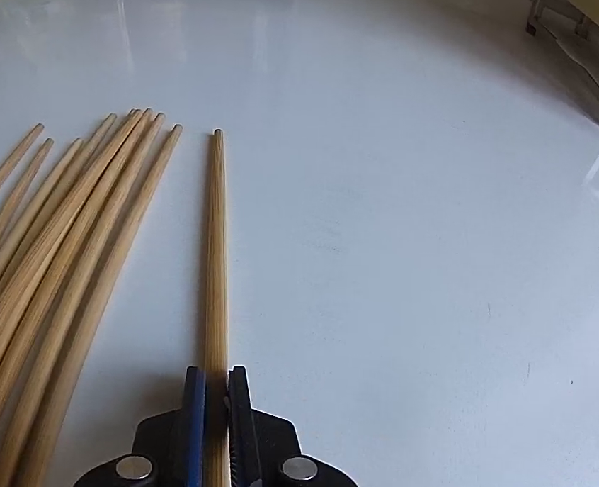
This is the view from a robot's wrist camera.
- Depth estimate for the point at (289, 397), please.
A) 8cm B) 13cm
- B) 13cm
- Tell me the distance from the camera to the point at (351, 303).
A) 15cm B) 10cm
- A) 15cm
- Identify whichever of the point at (2, 129) and the point at (297, 328) lies farther from the camera.
A) the point at (297, 328) B) the point at (2, 129)
- B) the point at (2, 129)
- Tell me the distance from the viewpoint to the point at (255, 249).
A) 16cm B) 32cm C) 63cm D) 124cm
- A) 16cm
- From the camera's point of view, is the point at (506, 1) or the point at (343, 309) farther away?
A) the point at (343, 309) B) the point at (506, 1)
- B) the point at (506, 1)
- Length of the straight line joining the point at (2, 129) and the point at (289, 397)?
A) 10cm B) 21cm
- B) 21cm
- The point at (255, 249) to the point at (351, 303), how far?
A) 4cm B) 2cm
- A) 4cm
